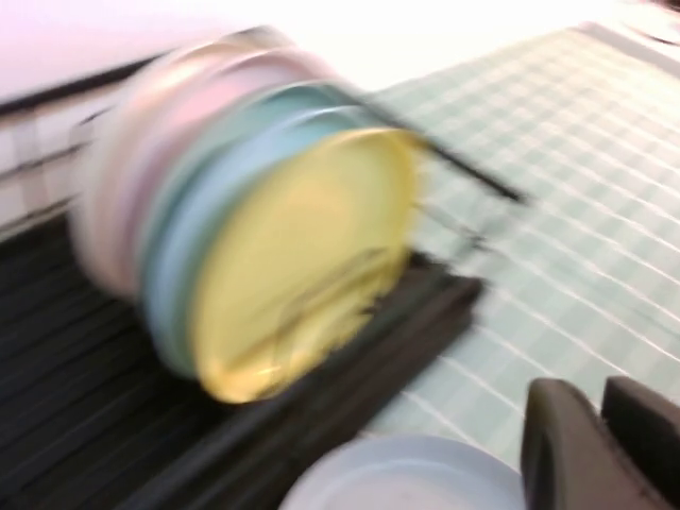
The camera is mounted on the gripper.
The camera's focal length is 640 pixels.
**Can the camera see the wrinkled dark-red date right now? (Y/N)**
N

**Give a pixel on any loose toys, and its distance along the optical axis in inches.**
no loose toys visible

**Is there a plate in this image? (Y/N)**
Y

